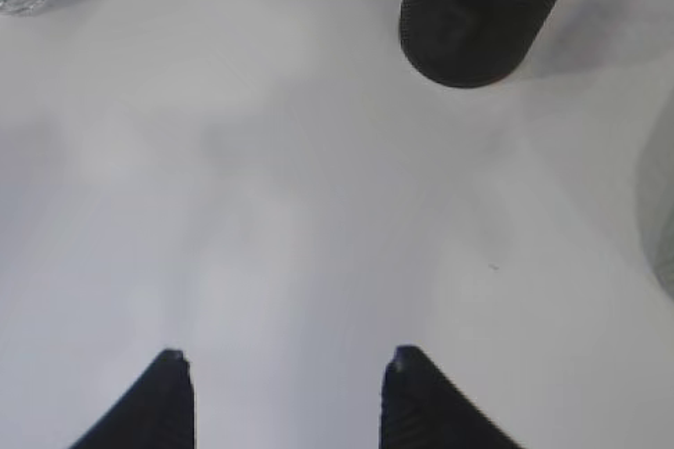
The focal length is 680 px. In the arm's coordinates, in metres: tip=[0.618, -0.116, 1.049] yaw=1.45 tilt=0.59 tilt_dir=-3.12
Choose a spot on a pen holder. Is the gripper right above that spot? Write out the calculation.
Pen holder: at (465, 35)
Where the gripper would land: (321, 342)
Offset right in the picture ≈ 0.078 m
Offset up in the picture ≈ 0.157 m
Picture right, in the arm's axes = (cos(yaw), sin(yaw)) = (cos(1.45), sin(1.45)) = (0.121, 0.993)
Picture up, in the arm's axes = (-sin(yaw), cos(yaw)) = (-0.993, 0.121)
Move = offset right × picture right + offset up × picture up = 0.078 × (0.121, 0.993) + 0.157 × (-0.993, 0.121) = (-0.146, 0.096) m
New position = tip + move = (0.618, -0.116) + (-0.146, 0.096) = (0.472, -0.020) m
Distance to move = √((-0.146)² + 0.096²) = 0.175 m
Lined up (within 0.02 m)? 0.175 ≥ 0.02, so no
